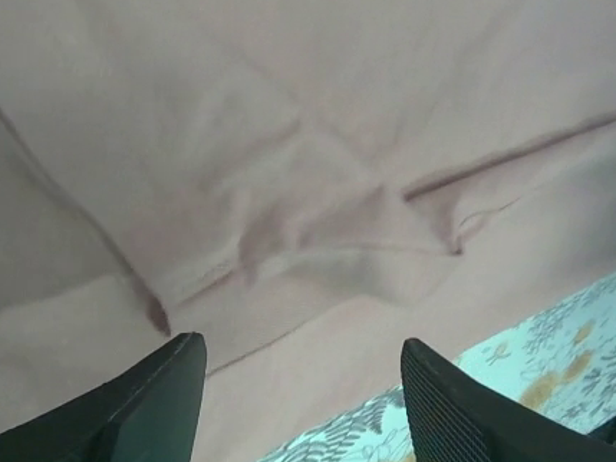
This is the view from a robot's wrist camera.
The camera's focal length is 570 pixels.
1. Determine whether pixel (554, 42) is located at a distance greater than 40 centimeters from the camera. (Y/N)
N
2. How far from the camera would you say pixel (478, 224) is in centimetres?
It's about 24.2 centimeters away.
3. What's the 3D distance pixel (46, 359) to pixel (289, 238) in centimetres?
Somewhere around 8.8 centimeters.
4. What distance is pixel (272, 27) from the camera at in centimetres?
About 16.2 centimeters.
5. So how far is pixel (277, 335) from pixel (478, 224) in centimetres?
9.8 centimeters
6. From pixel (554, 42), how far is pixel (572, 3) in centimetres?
Close to 1.4 centimeters.
